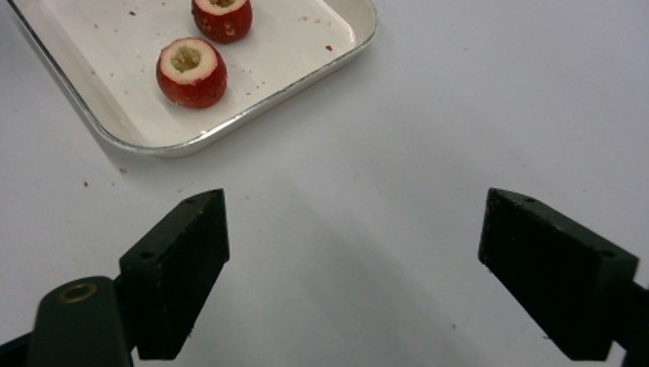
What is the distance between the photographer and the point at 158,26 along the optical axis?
0.177 m

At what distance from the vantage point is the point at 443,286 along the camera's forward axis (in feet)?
0.467

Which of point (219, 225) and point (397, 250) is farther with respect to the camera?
point (397, 250)

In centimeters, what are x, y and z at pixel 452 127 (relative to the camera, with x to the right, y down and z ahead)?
(6.9, -3.0, 17.8)

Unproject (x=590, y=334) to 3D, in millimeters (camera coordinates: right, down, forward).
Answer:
(49, 28, 61)

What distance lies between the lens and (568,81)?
203mm

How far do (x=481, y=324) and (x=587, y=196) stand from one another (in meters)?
0.094

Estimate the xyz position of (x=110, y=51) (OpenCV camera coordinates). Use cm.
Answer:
(-10.8, -6.7, 16.7)

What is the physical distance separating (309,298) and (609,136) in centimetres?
19.3

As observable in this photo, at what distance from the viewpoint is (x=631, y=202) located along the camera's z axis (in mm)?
173

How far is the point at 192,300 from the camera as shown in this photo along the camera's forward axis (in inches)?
3.02

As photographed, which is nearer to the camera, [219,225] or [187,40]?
[219,225]

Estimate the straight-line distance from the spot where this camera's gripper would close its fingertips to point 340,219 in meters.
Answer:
0.038

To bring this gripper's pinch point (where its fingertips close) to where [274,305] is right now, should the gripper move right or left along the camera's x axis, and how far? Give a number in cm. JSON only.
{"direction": "left", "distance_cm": 2.8}

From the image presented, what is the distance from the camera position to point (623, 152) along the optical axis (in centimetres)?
18.6

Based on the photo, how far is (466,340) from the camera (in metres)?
0.134

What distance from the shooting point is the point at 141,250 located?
6.7 cm

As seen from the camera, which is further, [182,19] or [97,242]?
[182,19]

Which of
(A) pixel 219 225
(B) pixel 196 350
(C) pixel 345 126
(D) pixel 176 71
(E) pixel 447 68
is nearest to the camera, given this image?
(A) pixel 219 225

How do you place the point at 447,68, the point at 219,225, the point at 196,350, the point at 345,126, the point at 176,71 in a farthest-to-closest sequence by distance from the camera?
the point at 447,68
the point at 345,126
the point at 176,71
the point at 196,350
the point at 219,225

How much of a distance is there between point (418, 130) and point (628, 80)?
0.153 m

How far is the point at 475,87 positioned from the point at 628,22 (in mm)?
148

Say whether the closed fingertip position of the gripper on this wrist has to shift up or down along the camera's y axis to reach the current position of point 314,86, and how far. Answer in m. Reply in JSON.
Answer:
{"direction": "up", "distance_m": 0.058}

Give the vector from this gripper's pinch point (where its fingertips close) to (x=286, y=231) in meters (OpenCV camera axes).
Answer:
(-0.025, 0.014, 0.031)

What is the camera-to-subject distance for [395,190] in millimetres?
158

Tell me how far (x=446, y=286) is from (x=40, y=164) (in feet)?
0.597

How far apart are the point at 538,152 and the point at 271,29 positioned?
16.1cm
